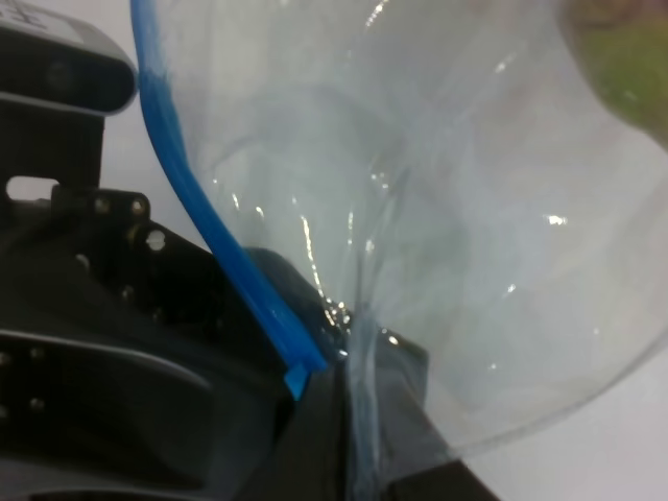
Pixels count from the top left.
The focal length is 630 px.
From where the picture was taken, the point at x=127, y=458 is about 0.098 meters away.
